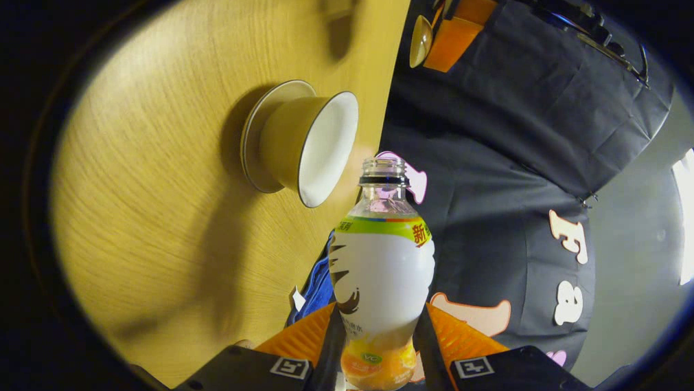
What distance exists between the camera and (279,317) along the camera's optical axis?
374 mm

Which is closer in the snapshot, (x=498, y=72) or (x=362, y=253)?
(x=362, y=253)

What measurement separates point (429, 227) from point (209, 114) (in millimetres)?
842

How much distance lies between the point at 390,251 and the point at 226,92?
0.143 m

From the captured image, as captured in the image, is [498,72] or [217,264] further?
[498,72]

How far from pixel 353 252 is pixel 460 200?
900 millimetres

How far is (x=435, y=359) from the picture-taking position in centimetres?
6.9

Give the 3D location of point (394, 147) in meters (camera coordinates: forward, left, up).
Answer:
(0.898, -0.198, 0.236)

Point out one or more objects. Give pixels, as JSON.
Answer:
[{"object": "water bottle", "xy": [381, 277]}]

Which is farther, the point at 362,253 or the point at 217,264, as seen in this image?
the point at 217,264

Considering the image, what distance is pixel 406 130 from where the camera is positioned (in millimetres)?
881

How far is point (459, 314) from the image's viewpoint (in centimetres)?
52.1

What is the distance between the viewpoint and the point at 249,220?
0.200 metres

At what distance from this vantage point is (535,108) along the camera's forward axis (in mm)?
537

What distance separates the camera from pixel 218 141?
0.123m

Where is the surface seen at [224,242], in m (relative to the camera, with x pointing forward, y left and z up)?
(0.169, 0.111, -0.045)

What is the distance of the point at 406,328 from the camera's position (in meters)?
0.105

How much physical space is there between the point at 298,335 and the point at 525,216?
1.130m
